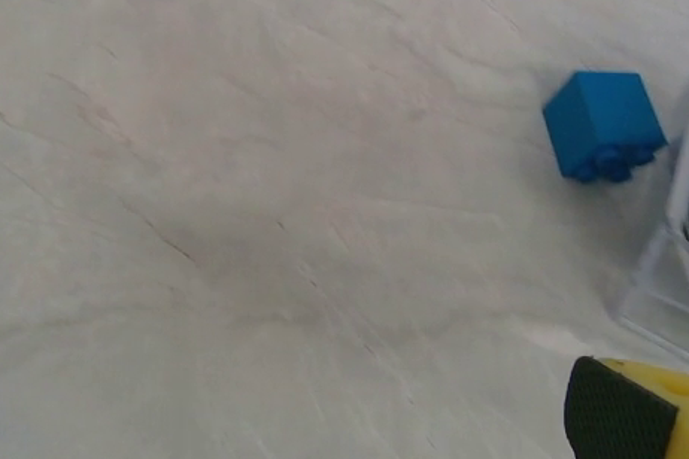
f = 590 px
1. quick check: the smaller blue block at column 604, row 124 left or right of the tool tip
right
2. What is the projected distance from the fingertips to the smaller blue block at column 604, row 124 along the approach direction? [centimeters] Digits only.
16.5
